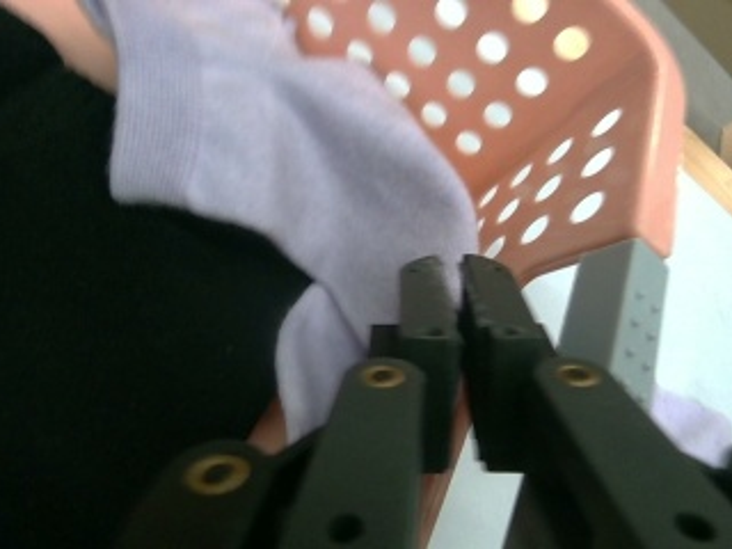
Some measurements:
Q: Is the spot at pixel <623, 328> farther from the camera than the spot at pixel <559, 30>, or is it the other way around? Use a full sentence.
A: Given the spot at pixel <623, 328> and the spot at pixel <559, 30>, the farther one from the lens is the spot at pixel <559, 30>.
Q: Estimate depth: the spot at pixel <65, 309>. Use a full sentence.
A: From the viewpoint of this photo, the spot at pixel <65, 309> is 4.2 inches away.
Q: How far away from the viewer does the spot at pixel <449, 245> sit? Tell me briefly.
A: The spot at pixel <449, 245> sits 4.2 inches from the camera.
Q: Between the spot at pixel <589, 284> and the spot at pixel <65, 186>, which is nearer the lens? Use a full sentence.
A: Of the spot at pixel <65, 186> and the spot at pixel <589, 284>, the lower depth value goes to the spot at pixel <589, 284>.
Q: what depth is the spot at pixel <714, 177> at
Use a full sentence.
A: The camera sees the spot at pixel <714, 177> at a depth of 12.2 inches.
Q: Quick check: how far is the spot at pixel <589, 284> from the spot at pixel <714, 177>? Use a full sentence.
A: The segment joining the spot at pixel <589, 284> and the spot at pixel <714, 177> has a length of 12.1 inches.
